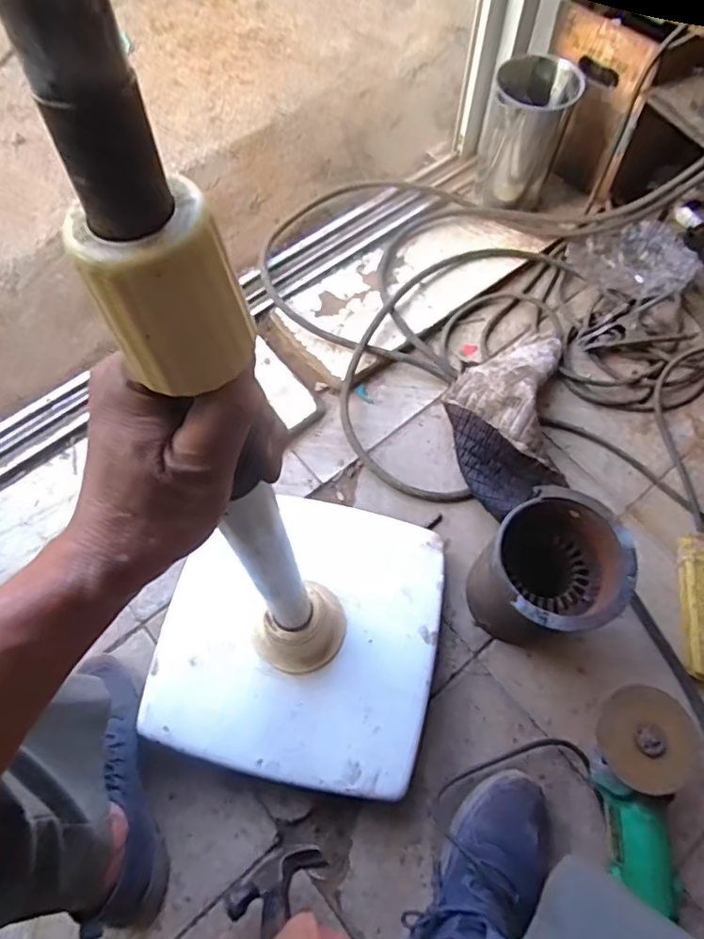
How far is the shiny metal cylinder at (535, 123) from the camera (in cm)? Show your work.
Opposite edges: (546, 54), (511, 208)
True size ~ 26.4 cm
Size in pixels = sqrt((546 - 511)**2 + (208 - 54)**2) = 158 px
Focal length ~ 560 px
Distance from the camera = focal length * true size / size in pixels = 560 * 26.4 / 158 = 93.6 cm
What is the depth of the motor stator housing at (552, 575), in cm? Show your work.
Opposite edges: (468, 572), (638, 572)
True size ~ 19.8 cm
Size in pixels = 638 - 468 = 170 px
Distance from the camera = focal length * true size / size in pixels = 560 * 19.8 / 170 = 65.2 cm
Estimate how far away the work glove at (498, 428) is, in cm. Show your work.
Opposite edges: (501, 349), (507, 514)
True size ~ 23.6 cm
Size in pixels = sqrt((507 - 501)**2 + (514 - 349)**2) = 165 px
Distance from the camera = focal length * true size / size in pixels = 560 * 23.6 / 165 = 80.1 cm
